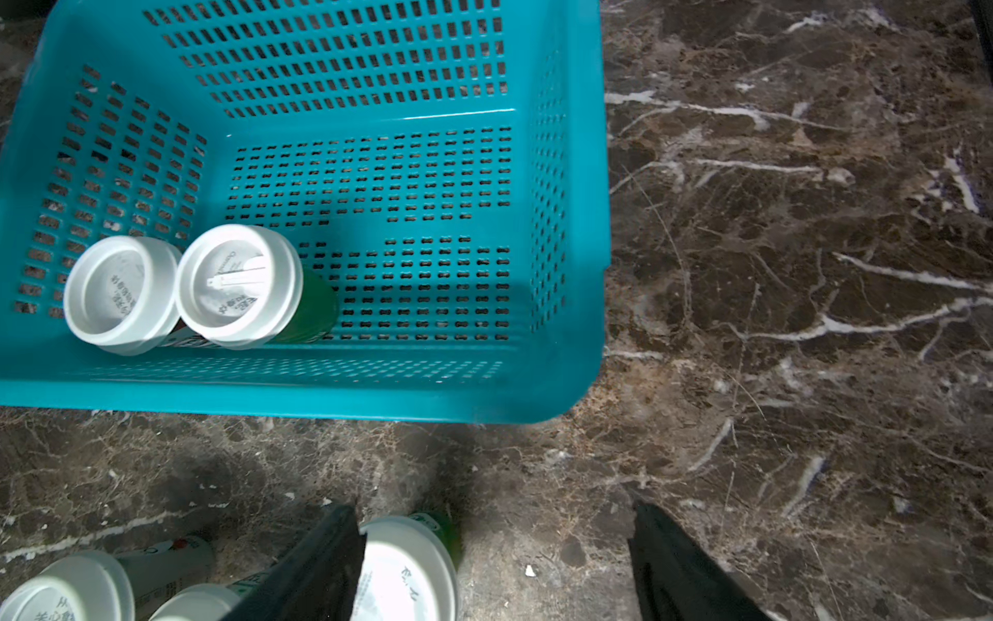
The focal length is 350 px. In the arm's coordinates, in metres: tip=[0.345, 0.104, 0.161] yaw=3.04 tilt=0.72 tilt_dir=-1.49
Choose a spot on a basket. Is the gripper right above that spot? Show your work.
Basket: at (398, 132)
Going straight down, the gripper lands at: (527, 455)
Offset right in the image ≈ -0.105 m
Offset up in the image ≈ 0.244 m
Image right, in the arm's axes = (cos(yaw), sin(yaw)) = (cos(3.04), sin(3.04)) = (-0.995, 0.101)
Image up, in the arm's axes = (-sin(yaw), cos(yaw)) = (-0.101, -0.995)
Move = offset right · image right + offset up · image up = -0.105 · (-0.995, 0.101) + 0.244 · (-0.101, -0.995) = (0.080, -0.253) m
Target = tip + move = (0.345, 0.104) + (0.080, -0.253) = (0.425, -0.149) m
Distance to move = √(0.080² + (-0.253)²) = 0.265 m
Lined up (within 0.02 m)? 0.265 ≥ 0.02, so no
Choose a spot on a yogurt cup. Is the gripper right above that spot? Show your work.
Yogurt cup: at (250, 298)
Going straight down, the gripper lands at: (527, 455)
Offset right in the image ≈ -0.161 m
Offset up in the image ≈ 0.087 m
Image right, in the arm's axes = (cos(yaw), sin(yaw)) = (cos(3.04), sin(3.04)) = (-0.995, 0.101)
Image up, in the arm's axes = (-sin(yaw), cos(yaw)) = (-0.101, -0.995)
Move = offset right · image right + offset up · image up = -0.161 · (-0.995, 0.101) + 0.087 · (-0.101, -0.995) = (0.151, -0.103) m
Target = tip + move = (0.345, 0.104) + (0.151, -0.103) = (0.496, 0.001) m
Distance to move = √(0.151² + (-0.103)²) = 0.183 m
Lined up (within 0.02 m)? 0.183 ≥ 0.02, so no
